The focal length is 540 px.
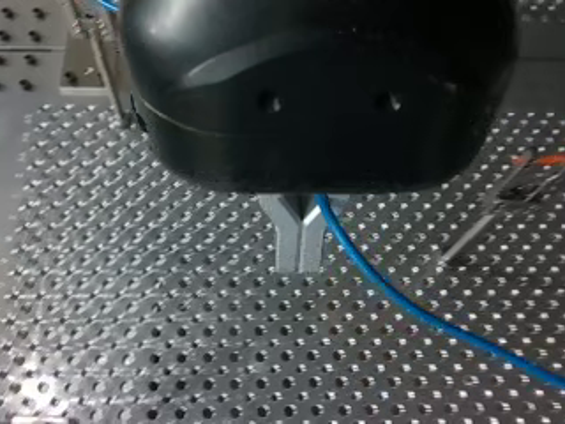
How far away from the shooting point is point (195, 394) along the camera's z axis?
0.390 metres

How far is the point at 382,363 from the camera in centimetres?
41.4

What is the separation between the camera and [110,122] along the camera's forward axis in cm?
48.9

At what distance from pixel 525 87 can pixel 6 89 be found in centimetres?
50.2

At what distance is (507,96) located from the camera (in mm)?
545

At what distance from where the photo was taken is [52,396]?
0.379m

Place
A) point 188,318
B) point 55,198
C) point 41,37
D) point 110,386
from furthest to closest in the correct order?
point 41,37, point 55,198, point 188,318, point 110,386

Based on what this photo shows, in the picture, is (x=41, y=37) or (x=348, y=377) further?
(x=41, y=37)

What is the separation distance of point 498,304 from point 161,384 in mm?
276

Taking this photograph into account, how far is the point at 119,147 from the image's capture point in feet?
1.565

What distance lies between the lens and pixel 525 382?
1.380ft

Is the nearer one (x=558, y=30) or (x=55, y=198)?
(x=55, y=198)

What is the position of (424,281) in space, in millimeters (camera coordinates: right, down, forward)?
(118, 58, 451)

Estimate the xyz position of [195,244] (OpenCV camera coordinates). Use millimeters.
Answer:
(-73, 27, 443)

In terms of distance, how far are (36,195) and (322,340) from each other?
268 millimetres

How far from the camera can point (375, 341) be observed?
16.73 inches

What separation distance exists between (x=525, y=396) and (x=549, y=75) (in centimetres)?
32.7

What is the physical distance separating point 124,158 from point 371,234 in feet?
0.746

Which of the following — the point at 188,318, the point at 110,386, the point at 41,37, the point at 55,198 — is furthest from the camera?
the point at 41,37

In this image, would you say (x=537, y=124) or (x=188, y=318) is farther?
(x=537, y=124)

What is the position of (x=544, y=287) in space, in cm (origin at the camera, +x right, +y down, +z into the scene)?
(21.6, 6.2, 45.6)

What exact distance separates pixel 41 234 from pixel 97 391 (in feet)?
0.454

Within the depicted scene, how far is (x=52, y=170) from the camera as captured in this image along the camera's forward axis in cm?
46.1
